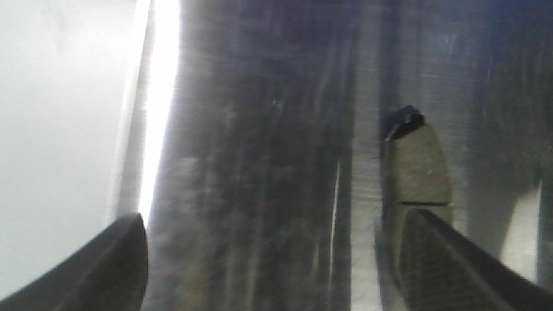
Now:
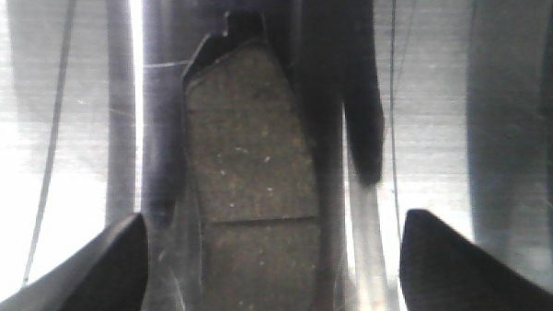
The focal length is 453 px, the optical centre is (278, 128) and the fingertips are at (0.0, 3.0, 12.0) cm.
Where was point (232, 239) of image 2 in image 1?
[412, 210]
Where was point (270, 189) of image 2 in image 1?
[430, 187]
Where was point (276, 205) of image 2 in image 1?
[432, 195]
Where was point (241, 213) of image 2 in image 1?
[416, 198]
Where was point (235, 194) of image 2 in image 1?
[414, 188]
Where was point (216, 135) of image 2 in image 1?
[408, 160]
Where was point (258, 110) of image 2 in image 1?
[426, 150]
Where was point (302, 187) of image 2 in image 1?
[444, 187]
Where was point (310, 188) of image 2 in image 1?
[448, 188]
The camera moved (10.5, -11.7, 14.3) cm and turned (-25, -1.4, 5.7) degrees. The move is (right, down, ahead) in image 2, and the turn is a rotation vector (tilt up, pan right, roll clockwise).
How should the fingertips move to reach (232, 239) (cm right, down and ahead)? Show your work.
Same point in image 1: (412, 210)
Lens distortion: small
With the camera's turn undone = (412, 210) rotated by (25, 1.4, -5.7) degrees = (425, -6)
Parallax in y = -6 - 239 = -245 px
Pixels from centre = -6 - 128 = -134 px
Depth = (focal length · move down - pixels from centre · move ahead) / parallax = (453 · (-11.7) - (-134) · 14.3) / (-245) = (-5300.1 - (-1916.2)) / (-245) = -3383.9 / (-245) = 13.8 cm
Right of the camera = (x - centre x) · depth / focal length = (232 - 278) · 13.8 / 453 = -1.4 cm
Down from the camera = (y - centre y) · depth / focal length = (239 - 128) · 13.8 / 453 = 3.4 cm
From the fingertips = (right, down, depth) - fingertips = (-1.4, 3.4, 13.8) - (0.0, 3.0, 12.0) = (-1.4, 0.4, 1.8) cm
Would closing now pinch that exact spot? no
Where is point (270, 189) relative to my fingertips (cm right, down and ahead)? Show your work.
Same point in image 1: (430, 187)
Lens distortion: small
With the camera's turn undone = (430, 187) rotated by (25, 1.4, -5.7) degrees = (445, -33)
Parallax in y = -33 - 189 = -222 px
Pixels from centre = -33 - 128 = -161 px
Depth = (focal length · move down - pixels from centre · move ahead) / parallax = (453 · (-11.7) - (-161) · 14.3) / (-222) = (-5300.1 - (-2302.3)) / (-222) = -2997.8 / (-222) = 13.5 cm
Right of the camera = (x - centre x) · depth / focal length = (270 - 278) · 13.5 / 453 = -0.2 cm
Down from the camera = (y - centre y) · depth / focal length = (189 - 128) · 13.5 / 453 = 1.8 cm
From the fingertips = (right, down, depth) - fingertips = (-0.2, 1.8, 13.5) - (0.0, 3.0, 12.0) = (-0.2, -1.2, 1.5) cm
Would closing now pinch that exact spot? no
